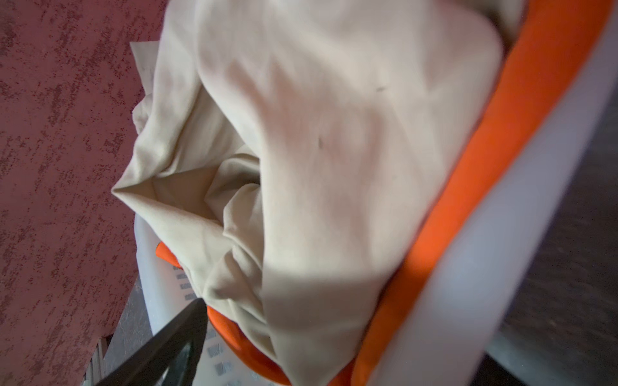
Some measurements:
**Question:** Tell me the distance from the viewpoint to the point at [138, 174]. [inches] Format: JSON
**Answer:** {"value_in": 4.5}

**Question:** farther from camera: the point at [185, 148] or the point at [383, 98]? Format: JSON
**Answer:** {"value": "point at [185, 148]"}

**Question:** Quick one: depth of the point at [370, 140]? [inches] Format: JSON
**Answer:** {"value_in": 2.6}

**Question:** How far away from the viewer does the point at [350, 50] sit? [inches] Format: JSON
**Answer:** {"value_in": 2.5}

